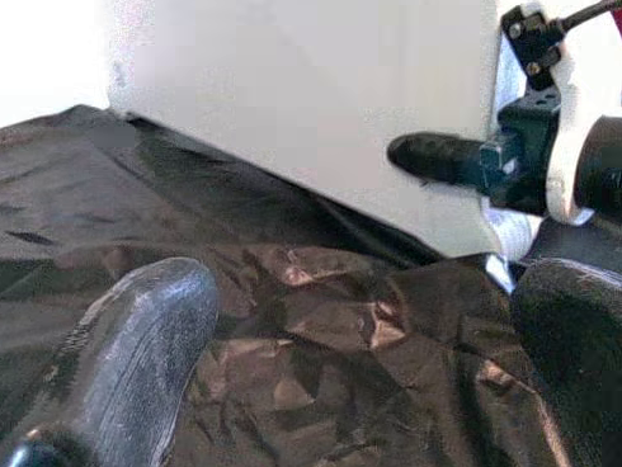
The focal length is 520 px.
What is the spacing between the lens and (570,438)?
0.081 meters

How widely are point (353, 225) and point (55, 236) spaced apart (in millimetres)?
213

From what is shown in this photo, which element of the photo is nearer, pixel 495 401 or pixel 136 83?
pixel 495 401

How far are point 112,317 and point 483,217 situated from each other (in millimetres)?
258

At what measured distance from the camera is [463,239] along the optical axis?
1.019ft

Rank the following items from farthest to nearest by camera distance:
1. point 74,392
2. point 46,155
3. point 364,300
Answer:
point 46,155 → point 364,300 → point 74,392

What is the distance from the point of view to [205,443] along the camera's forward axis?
8.64 inches

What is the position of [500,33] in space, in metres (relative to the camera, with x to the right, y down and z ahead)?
(0.092, -0.096, 0.249)

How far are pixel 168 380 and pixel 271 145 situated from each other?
0.352 meters

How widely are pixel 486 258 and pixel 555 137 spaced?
0.276ft

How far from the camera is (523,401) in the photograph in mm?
221

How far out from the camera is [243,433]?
222mm

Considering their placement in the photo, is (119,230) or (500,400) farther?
(119,230)

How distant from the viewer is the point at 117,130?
22.48 inches

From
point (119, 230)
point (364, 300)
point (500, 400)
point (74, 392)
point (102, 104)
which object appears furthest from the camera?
point (102, 104)

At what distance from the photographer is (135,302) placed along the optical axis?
0.075m

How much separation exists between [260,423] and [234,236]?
6.45 inches

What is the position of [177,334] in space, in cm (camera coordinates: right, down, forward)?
(-2.2, 1.7, 8.5)

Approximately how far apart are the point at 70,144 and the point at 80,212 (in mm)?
168

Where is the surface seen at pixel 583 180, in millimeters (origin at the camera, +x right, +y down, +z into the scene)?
(123, -24, 230)

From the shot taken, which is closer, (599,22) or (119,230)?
(599,22)

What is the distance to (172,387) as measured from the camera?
83mm

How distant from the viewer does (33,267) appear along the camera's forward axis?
33.7cm
